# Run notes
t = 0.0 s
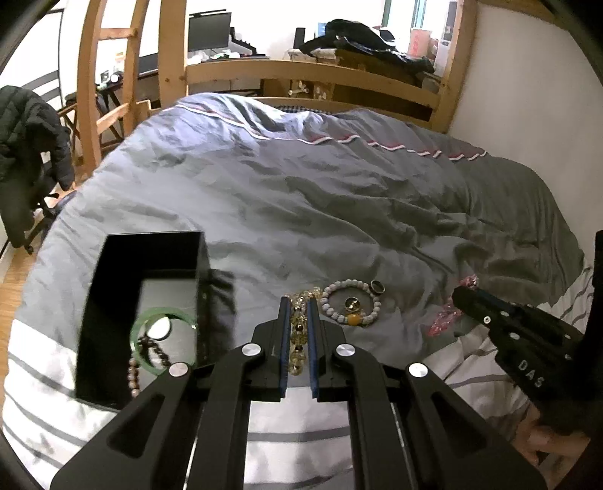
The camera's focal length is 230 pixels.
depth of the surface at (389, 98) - 0.773 meters
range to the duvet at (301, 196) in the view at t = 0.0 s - 0.340 meters
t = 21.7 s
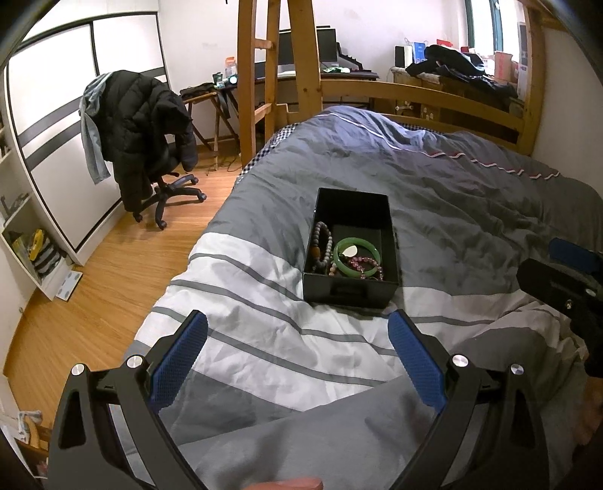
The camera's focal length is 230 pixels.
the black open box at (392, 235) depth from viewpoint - 0.310 meters
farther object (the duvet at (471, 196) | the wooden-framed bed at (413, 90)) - the wooden-framed bed
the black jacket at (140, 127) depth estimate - 0.869 meters
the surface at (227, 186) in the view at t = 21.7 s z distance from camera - 1.650 meters
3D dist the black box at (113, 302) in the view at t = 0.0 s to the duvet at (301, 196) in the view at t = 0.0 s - 0.288 meters
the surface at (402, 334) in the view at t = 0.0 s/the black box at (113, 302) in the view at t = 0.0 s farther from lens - the surface at (402, 334) in the view at t = 0.0 s
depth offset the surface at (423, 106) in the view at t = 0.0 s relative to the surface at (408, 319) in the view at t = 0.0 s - 0.534 meters
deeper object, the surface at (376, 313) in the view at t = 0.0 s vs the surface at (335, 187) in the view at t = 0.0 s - the surface at (335, 187) in the view at t = 0.0 s
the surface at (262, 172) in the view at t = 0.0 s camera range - 0.392 meters
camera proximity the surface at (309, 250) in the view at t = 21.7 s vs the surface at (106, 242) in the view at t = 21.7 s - the surface at (309, 250) in the view at t = 21.7 s
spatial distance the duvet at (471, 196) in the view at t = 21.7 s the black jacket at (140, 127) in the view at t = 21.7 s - 1.393 meters
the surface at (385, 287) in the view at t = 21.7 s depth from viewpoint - 0.264 meters
